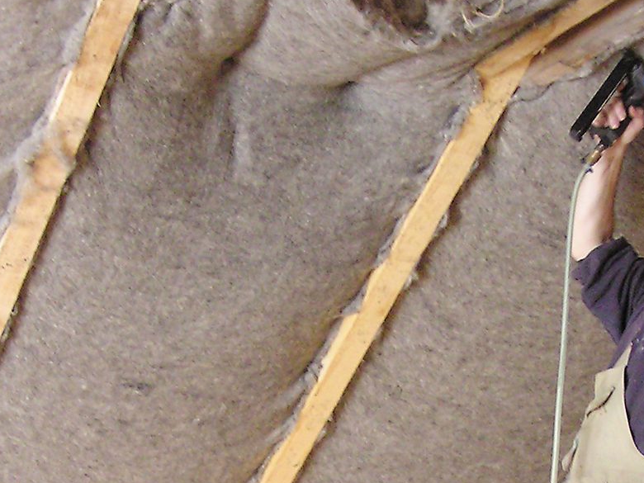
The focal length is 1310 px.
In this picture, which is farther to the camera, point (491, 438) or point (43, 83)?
point (491, 438)

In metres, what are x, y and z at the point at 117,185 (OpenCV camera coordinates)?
(-0.33, -0.09, 2.18)

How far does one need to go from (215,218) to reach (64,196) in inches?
10.1

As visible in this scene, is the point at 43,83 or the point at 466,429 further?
the point at 466,429

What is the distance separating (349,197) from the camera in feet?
7.55

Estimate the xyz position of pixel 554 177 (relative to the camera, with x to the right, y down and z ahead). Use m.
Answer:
(0.41, -0.11, 2.33)

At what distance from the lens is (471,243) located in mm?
2404

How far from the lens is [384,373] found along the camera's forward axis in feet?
8.36

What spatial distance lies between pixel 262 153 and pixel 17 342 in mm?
548

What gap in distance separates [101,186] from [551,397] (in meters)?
1.04

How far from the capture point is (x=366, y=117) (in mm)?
2246

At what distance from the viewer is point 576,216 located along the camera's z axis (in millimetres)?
2360

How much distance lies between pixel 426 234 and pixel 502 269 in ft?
0.58

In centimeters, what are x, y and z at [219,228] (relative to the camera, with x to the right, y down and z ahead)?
(-18, -2, 227)

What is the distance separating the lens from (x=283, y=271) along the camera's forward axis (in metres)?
2.34

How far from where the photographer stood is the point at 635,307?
233 cm

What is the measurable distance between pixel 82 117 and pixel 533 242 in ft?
2.80

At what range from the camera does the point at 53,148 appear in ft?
6.87

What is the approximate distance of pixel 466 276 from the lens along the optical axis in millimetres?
2433

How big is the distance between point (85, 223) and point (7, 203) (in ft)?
0.42

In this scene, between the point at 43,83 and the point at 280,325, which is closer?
the point at 43,83
